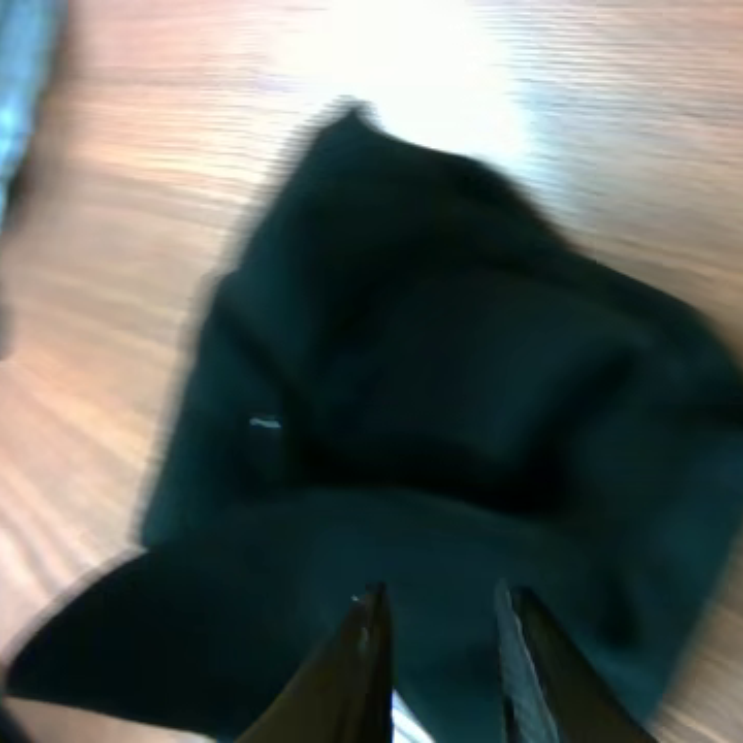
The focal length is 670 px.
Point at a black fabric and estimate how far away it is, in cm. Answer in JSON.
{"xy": [471, 420], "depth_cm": 19.7}
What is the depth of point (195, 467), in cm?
22.6
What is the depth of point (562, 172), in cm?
22.3
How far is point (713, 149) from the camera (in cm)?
19.6
